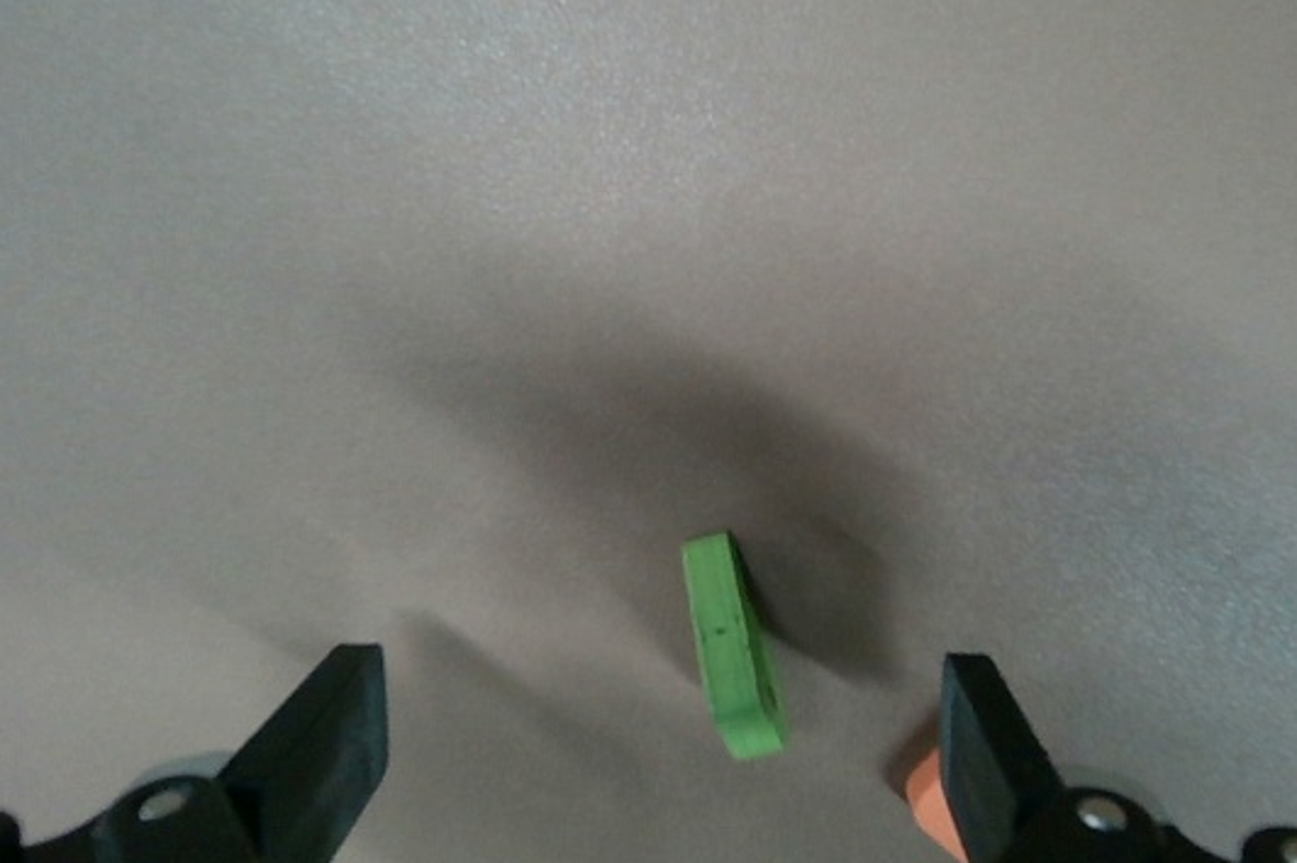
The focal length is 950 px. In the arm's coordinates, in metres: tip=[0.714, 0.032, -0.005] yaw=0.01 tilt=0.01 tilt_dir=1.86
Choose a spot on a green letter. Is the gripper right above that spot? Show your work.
Green letter: at (735, 644)
Where the gripper would land: (665, 696)
Gap right in the image ≈ 0.012 m
Gap up in the image ≈ 0.014 m
Image right, in the arm's axes = (cos(yaw), sin(yaw)) = (cos(0.01), sin(0.01)) = (1.000, 0.010)
Image up, in the arm's axes = (-sin(yaw), cos(yaw)) = (-0.010, 1.000)
Move = gap right × image right + gap up × image up = 0.012 × (1.000, 0.010) + 0.014 × (-0.010, 1.000) = (0.012, 0.014) m
Goal = tip + move = (0.714, 0.032) + (0.012, 0.014) = (0.726, 0.046) m
Distance to move = √(0.012² + 0.014²) = 0.018 m
Lined up (within 0.02 m)? 0.018 < 0.02, so yes
